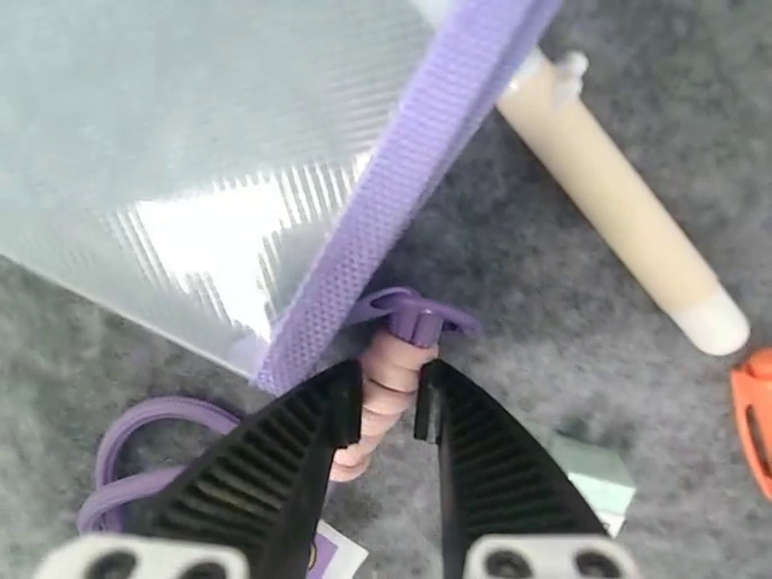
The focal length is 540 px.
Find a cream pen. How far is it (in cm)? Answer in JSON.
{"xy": [615, 205], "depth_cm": 10.8}
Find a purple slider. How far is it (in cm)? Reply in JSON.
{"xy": [416, 320], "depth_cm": 11.9}
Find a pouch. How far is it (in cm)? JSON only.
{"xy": [181, 145], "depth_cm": 11.9}
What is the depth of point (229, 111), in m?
0.12
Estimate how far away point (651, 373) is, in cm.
12.6
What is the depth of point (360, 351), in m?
0.13
